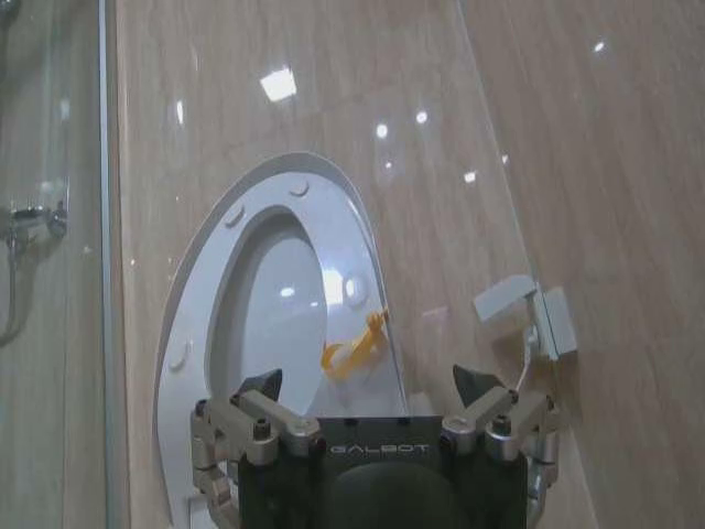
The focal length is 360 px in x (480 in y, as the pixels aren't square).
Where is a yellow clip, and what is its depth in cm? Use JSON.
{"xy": [354, 353], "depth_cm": 43.8}
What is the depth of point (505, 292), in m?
0.63
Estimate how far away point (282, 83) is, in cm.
97.8
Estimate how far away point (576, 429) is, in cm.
63.7
